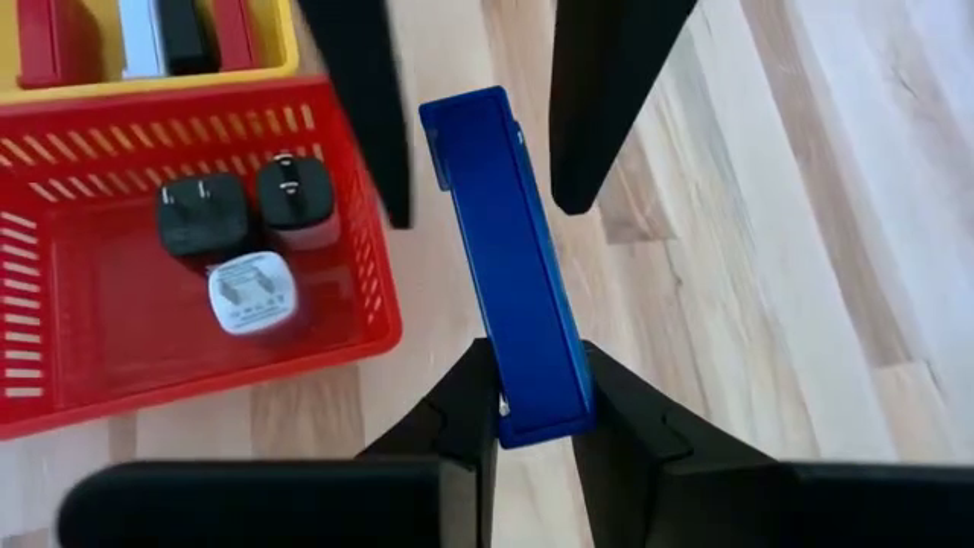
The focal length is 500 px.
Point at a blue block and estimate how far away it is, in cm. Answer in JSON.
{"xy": [510, 261], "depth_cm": 8.3}
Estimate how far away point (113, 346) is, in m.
0.21
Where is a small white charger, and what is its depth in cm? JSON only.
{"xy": [250, 294], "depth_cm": 18.7}
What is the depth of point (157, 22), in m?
0.21
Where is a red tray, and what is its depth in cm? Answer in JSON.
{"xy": [92, 387], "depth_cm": 20.1}
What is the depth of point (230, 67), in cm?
21.0
